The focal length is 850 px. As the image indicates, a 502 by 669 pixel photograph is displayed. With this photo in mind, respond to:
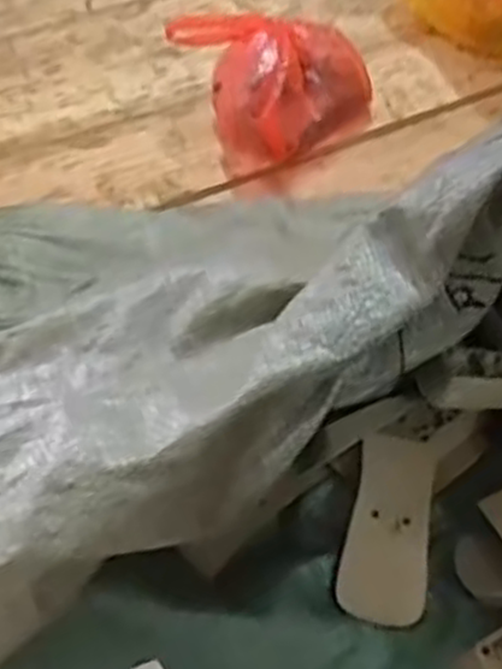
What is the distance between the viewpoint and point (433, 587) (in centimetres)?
45.1

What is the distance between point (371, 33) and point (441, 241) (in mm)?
581

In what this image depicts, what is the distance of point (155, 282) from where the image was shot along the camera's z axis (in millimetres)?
490

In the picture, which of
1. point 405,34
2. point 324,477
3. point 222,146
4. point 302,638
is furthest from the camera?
point 405,34

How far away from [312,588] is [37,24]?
0.73 m

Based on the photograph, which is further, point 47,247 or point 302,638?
point 47,247

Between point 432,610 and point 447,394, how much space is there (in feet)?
0.38

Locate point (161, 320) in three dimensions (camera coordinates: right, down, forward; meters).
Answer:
(-0.048, -0.008, 0.477)

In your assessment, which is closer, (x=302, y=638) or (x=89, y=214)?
(x=302, y=638)

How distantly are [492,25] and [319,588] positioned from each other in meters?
0.59

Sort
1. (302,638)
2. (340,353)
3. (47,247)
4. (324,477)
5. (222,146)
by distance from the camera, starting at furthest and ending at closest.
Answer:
(222,146) > (47,247) > (324,477) > (302,638) > (340,353)

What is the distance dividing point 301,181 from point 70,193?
197mm

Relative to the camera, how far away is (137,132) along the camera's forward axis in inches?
31.13

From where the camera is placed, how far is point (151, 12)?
93.8 cm

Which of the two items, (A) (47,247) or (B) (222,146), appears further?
(B) (222,146)

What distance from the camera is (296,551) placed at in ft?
1.53

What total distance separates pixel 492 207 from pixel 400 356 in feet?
0.30

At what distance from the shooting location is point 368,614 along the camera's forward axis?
0.44 meters

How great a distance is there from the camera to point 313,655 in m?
0.42

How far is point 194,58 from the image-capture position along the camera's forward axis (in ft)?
2.79

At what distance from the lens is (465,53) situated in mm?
820

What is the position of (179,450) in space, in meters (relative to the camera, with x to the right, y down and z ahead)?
(-0.028, 0.048, 0.355)

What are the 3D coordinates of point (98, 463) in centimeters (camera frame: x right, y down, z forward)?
(-6.2, 5.4, 36.3)
